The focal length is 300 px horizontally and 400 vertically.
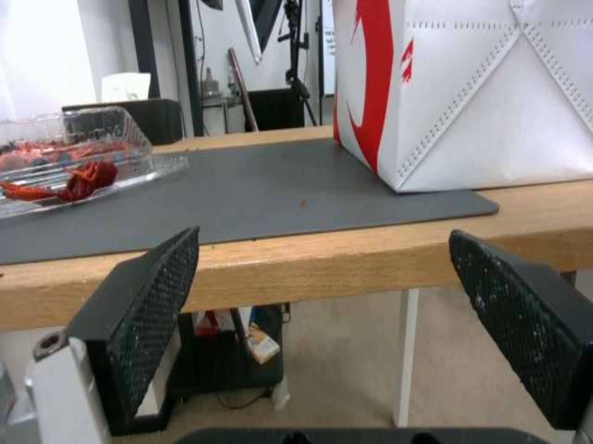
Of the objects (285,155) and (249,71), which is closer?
(285,155)

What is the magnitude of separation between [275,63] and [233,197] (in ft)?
8.557

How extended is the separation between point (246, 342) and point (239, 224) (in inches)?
42.03

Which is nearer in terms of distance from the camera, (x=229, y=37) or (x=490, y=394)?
(x=490, y=394)

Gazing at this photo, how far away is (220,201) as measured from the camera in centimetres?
27.2

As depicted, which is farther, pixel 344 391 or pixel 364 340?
pixel 364 340

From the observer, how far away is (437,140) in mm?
236

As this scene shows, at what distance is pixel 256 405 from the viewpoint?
111.6 centimetres

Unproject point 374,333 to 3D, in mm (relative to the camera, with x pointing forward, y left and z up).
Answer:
(1386, -351, -383)

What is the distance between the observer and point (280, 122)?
2.614m

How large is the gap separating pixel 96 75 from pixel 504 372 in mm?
1532

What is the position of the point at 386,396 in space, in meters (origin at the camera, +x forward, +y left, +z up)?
(1.108, -0.330, -0.480)

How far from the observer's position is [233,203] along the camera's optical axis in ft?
0.861

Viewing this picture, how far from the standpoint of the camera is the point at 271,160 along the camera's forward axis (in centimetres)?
42.3

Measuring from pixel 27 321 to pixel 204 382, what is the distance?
3.474 ft

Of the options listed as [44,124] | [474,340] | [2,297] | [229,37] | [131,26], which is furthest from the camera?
[229,37]

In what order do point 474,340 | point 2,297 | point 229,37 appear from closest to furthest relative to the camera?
1. point 2,297
2. point 474,340
3. point 229,37

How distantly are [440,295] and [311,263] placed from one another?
1.576 meters

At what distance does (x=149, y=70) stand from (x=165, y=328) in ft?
3.216

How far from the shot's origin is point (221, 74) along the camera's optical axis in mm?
2650

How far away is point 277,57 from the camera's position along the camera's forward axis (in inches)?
104.26

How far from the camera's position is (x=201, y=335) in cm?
134.3

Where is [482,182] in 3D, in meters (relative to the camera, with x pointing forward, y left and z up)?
(0.247, -0.153, 0.026)
